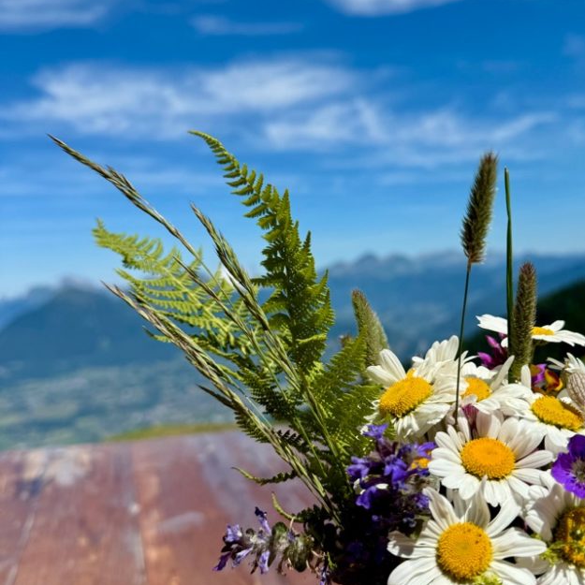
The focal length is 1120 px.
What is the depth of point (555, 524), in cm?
36.9
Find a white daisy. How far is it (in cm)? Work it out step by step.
Pixel: (464, 565)
Edges: (387, 580), (543, 548)
Span in the image = √((543 − 387)² + (580 − 548)²) = 159 px
Actual span ≈ 5.1 cm
Depth = focal length × actual span ÷ span in the image = 1120 × 5.1 ÷ 159 = 35.9 cm
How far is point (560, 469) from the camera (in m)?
0.359
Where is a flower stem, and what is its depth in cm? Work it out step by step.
Pixel: (508, 252)
Edges: (506, 168), (510, 340)
Span in the image = √((510 − 506)² + (340 − 168)²) = 172 px
Actual span ≈ 6.0 cm
Depth = focal length × actual span ÷ span in the image = 1120 × 6.0 ÷ 172 = 39.1 cm
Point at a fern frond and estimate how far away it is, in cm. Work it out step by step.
Pixel: (281, 262)
Edges: (210, 136), (319, 358)
Span in the image = √((319 − 210)² + (358 − 136)²) = 247 px
Actual span ≈ 8.5 cm
Depth = focal length × actual span ÷ span in the image = 1120 × 8.5 ÷ 247 = 38.5 cm
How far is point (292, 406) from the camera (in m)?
0.404
